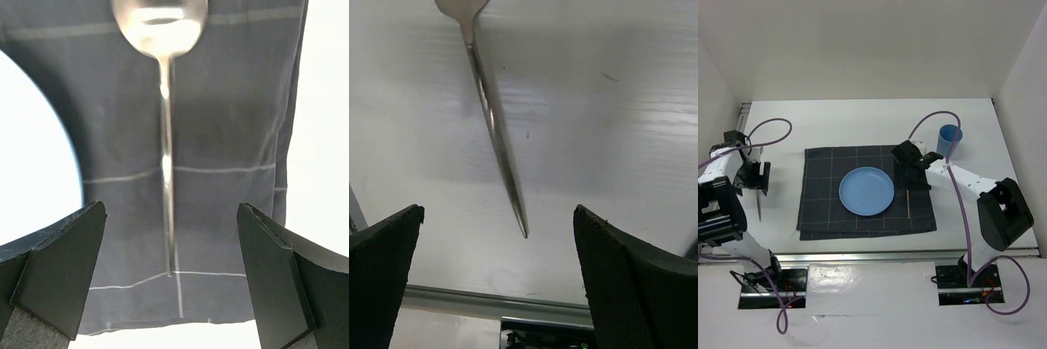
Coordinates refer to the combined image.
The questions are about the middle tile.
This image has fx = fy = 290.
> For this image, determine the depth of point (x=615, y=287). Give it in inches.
~3.7 in
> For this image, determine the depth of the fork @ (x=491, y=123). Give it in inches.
~6.8 in
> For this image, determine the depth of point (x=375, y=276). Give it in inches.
~3.8 in
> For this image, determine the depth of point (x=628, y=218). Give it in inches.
~8.6 in
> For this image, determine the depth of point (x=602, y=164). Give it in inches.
~7.4 in
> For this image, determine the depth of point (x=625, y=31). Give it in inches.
~5.4 in
